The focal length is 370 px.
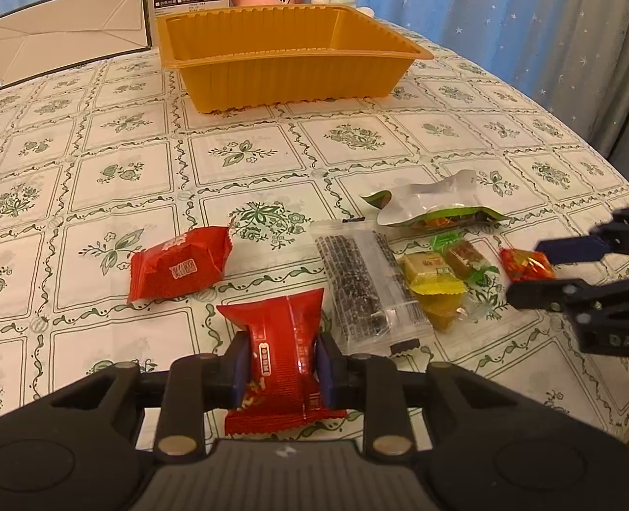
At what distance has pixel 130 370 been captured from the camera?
8.4 cm

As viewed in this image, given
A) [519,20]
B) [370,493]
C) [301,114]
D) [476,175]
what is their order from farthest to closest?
1. [519,20]
2. [301,114]
3. [476,175]
4. [370,493]

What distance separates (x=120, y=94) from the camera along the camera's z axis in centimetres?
34.8

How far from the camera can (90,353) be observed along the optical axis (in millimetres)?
159

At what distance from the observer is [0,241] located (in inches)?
7.74

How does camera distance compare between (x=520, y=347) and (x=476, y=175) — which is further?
(x=476, y=175)

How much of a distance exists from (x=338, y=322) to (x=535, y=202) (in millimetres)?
227

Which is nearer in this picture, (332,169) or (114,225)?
(114,225)

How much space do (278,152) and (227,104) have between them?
8.4 cm

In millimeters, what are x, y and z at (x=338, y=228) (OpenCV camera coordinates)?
(14, -16, 214)

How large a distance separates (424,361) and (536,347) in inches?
3.10

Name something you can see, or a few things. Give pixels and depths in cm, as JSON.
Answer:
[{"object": "red snack packet", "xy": [282, 359], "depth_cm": 13.4}, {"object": "orange tray", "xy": [295, 58], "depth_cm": 29.0}]

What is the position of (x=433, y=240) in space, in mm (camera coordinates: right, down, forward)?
(74, -9, 221)

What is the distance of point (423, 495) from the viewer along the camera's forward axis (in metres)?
0.048

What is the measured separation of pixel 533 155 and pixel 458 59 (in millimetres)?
293

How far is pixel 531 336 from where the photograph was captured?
19.3 centimetres

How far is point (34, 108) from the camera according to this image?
1.073 ft

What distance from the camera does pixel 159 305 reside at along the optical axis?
0.185 metres
